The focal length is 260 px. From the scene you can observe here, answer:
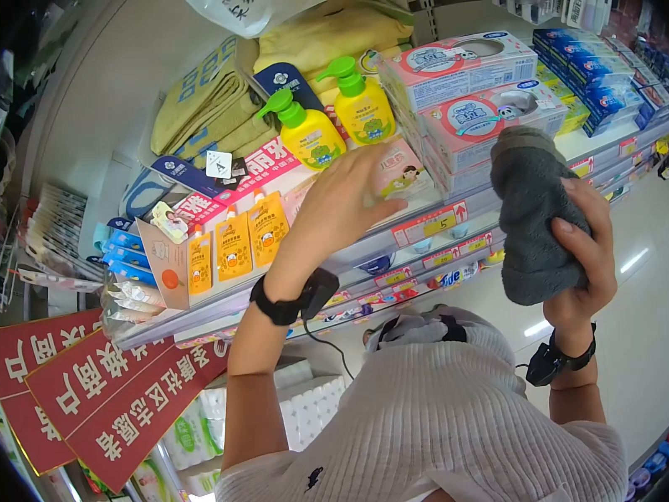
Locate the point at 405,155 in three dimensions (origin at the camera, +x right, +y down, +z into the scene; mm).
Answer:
(92, -126, 315)

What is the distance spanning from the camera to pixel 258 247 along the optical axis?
1.262 feet

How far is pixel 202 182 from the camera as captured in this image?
36.9 cm

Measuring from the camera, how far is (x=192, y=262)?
44.6cm

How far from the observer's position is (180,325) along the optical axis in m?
0.47

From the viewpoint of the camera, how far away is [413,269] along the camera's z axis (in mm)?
579

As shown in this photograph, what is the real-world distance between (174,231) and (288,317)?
1.033ft

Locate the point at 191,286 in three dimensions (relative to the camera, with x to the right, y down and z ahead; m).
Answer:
(-0.272, 0.068, 0.433)

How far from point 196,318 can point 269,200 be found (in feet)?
0.91

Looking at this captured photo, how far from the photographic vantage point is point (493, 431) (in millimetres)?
148

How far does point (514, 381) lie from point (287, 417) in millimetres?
861

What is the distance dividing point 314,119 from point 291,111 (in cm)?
3.6

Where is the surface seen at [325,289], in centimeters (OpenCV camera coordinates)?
(-1.1, 4.5, 30.0)

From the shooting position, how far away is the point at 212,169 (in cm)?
33.2

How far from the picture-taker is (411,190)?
0.30 metres

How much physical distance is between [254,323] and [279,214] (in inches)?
6.83

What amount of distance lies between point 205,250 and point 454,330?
1.521 ft

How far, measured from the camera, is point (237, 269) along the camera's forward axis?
398 mm
